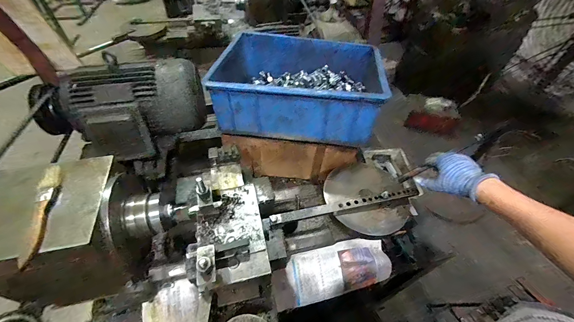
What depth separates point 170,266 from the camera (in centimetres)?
47.1

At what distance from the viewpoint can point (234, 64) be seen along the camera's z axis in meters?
0.767

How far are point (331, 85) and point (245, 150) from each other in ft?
0.979

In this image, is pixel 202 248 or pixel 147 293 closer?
pixel 202 248

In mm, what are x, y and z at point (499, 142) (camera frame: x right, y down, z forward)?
(1433, -126, 1683)

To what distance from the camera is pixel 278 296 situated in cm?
53.8

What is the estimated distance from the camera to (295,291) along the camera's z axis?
1.803 ft

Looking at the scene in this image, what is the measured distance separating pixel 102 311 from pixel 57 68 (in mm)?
699

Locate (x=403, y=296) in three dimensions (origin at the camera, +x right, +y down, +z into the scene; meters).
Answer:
(0.557, 0.648, 1.197)

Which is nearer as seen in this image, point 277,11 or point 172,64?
point 172,64

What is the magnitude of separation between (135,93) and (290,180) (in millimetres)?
457

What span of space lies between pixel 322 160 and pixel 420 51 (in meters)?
2.084

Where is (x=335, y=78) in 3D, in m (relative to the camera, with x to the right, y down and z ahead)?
(0.134, -0.225, 0.683)

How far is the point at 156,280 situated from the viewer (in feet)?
1.495

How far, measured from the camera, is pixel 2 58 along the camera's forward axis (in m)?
0.671

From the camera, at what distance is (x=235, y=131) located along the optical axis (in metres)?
0.622

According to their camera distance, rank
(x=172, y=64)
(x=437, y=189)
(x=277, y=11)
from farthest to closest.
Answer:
(x=277, y=11) → (x=172, y=64) → (x=437, y=189)

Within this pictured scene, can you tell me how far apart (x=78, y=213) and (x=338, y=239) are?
0.456 m

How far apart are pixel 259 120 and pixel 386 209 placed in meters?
0.352

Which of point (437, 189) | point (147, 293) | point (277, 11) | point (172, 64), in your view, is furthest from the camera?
point (277, 11)

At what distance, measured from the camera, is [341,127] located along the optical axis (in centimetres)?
57.7

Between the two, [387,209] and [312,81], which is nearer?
[387,209]

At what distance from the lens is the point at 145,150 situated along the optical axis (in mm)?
600
